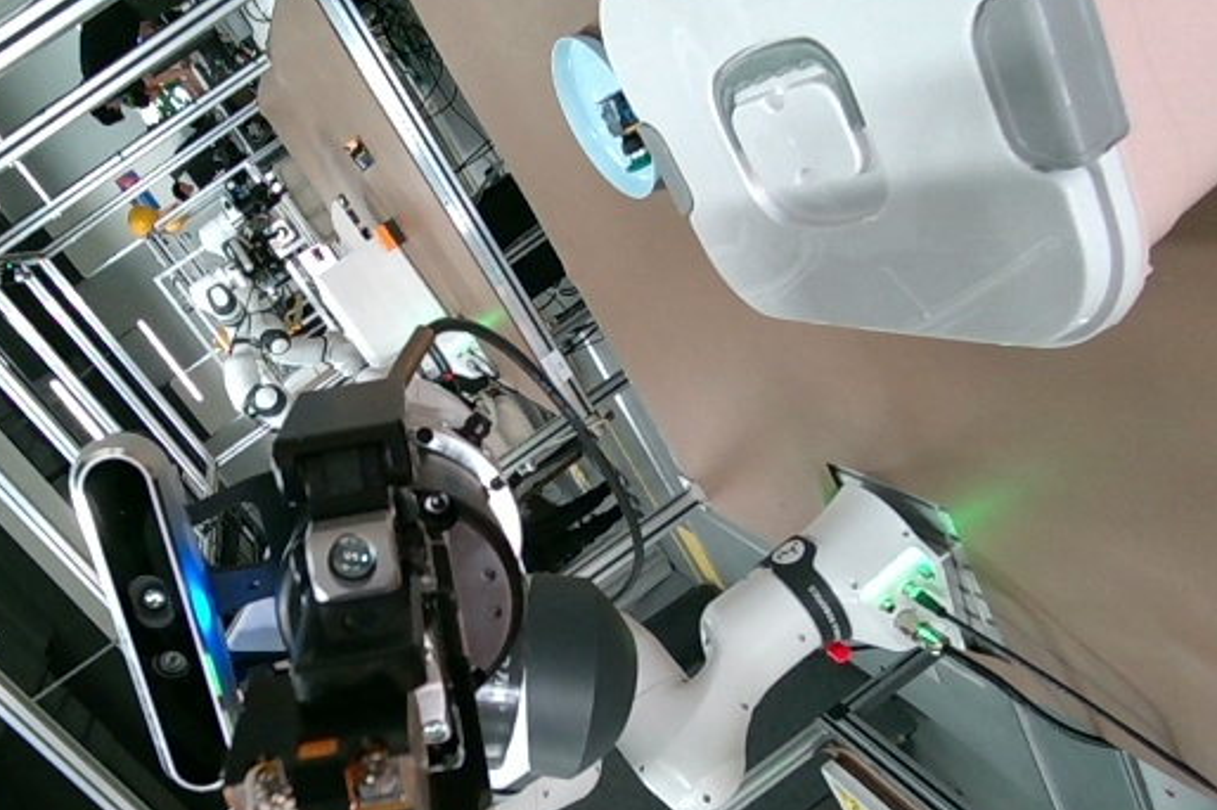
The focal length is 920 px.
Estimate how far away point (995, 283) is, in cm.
39.6
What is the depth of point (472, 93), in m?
1.381
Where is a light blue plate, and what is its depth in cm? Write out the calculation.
Location: (586, 81)
Edge pixels: (565, 39), (634, 197)
Apparent size = sqrt((634 - 565)**2 + (197 - 39)**2) = 172 px
True size ~ 18.5 cm
Depth = focal length * true size / apparent size = 920 * 18.5 / 172 = 99.0 cm
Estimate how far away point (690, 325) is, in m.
1.201
